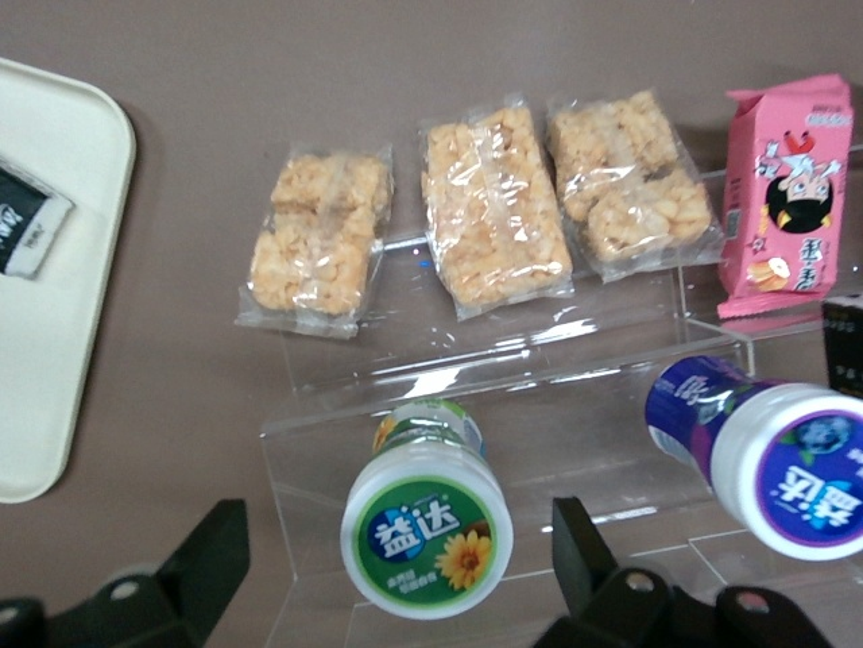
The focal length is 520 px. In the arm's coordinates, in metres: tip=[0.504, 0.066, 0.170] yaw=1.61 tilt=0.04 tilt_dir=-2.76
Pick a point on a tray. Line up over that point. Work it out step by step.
Tray: pixel (64, 131)
Where the gripper would land: (407, 491)
Error right in the picture: about -0.219 m
Error up in the picture: about 0.161 m
Picture right, in the arm's axes = (cos(yaw), sin(yaw)) = (cos(1.61), sin(1.61)) = (-0.039, 0.999)
Picture up, in the arm's axes = (-sin(yaw), cos(yaw)) = (-0.999, -0.039)
Move = error right * picture right + error up * picture up = -0.219 * (-0.039, 0.999) + 0.161 * (-0.999, -0.039) = (-0.152, -0.225) m
Goal = tip + move = (0.504, 0.066) + (-0.152, -0.225) = (0.352, -0.159) m
Distance to move = sqrt((-0.152)^2 + (-0.225)^2) = 0.272 m
Lined up already (within 0.02 m)? 0.272 >= 0.02, so no
